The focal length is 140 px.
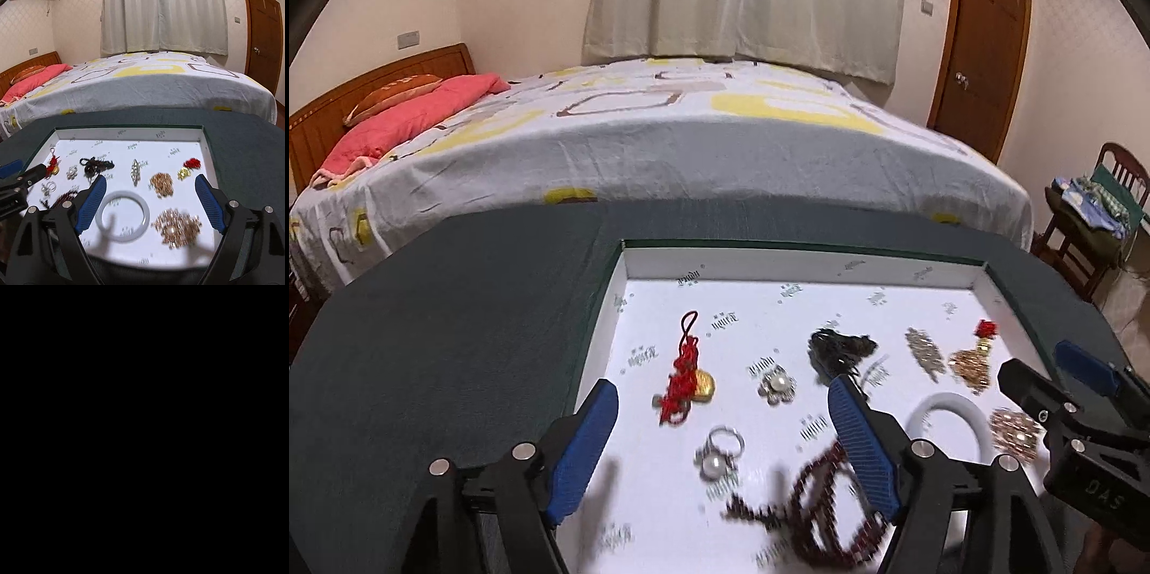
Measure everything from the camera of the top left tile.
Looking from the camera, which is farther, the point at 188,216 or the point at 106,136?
the point at 106,136

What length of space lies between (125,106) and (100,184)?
14.48 inches

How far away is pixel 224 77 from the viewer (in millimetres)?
363

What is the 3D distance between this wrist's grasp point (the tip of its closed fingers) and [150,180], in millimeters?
63

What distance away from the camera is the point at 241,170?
18.2 cm

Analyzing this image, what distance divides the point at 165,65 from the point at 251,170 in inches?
20.74

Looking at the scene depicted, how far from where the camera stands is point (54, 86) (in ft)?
1.999

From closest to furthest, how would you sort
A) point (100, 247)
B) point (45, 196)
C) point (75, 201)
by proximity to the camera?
point (75, 201) < point (100, 247) < point (45, 196)

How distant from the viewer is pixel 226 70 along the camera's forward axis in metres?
0.498

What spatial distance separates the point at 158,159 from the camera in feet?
0.715

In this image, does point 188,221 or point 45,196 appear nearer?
point 188,221

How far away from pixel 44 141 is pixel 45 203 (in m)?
0.145

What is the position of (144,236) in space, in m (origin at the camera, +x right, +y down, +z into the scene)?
(0.001, 0.108, 0.130)

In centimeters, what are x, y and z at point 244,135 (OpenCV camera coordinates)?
(24.0, -1.6, 25.2)

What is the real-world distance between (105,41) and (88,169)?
6.139 feet

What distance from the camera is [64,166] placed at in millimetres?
228

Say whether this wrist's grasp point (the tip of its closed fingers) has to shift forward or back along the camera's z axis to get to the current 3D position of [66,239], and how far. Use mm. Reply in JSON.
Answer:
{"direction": "back", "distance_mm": 84}

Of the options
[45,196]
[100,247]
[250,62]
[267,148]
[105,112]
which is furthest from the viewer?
[250,62]

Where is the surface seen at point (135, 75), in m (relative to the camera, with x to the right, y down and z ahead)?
(-0.026, -0.217, 0.399)

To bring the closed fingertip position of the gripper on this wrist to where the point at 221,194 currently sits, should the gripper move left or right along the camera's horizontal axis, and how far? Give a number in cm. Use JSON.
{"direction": "right", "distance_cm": 4.5}

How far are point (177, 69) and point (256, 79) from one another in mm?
1953

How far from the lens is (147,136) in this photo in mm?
251

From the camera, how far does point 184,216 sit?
0.137 m

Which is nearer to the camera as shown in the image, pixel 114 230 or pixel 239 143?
pixel 114 230

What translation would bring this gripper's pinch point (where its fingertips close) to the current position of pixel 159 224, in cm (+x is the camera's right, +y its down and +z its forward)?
(0.9, 6.2, 1.0)

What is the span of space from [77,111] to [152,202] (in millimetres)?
451

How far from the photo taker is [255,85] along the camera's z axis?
33.0cm
